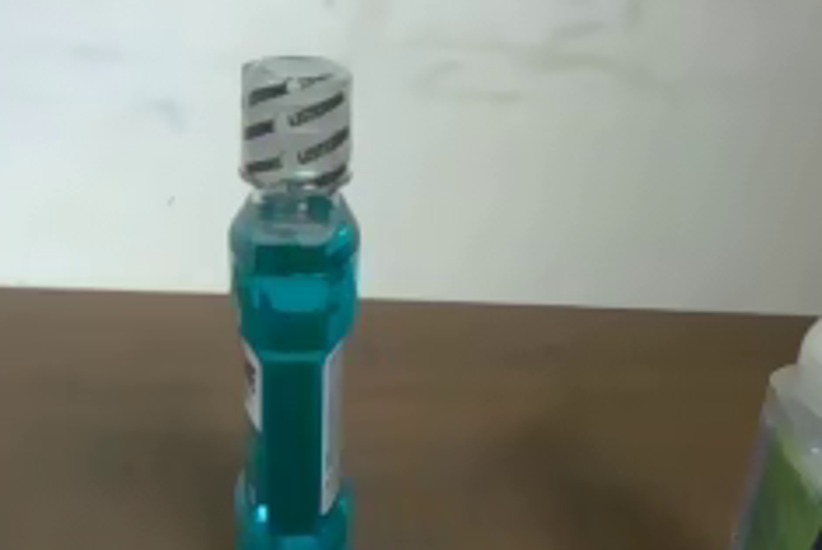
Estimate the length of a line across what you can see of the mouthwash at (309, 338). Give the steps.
Physical span ≈ 3.1 cm
Edge pixels: (243, 338), (348, 338)
Apparent span = 348 - 243 = 105 px
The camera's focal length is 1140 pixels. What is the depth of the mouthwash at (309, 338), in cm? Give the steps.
Depth = focal length × physical span / apparent span = 1140 × 3.1 / 105 = 33.7 cm
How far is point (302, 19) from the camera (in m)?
0.554
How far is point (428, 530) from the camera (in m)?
0.439
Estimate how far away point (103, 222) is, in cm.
60.2
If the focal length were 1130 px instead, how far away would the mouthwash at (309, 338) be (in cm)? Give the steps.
Depth = focal length × physical span / apparent span = 1130 × 3.1 / 105 = 33.4 cm
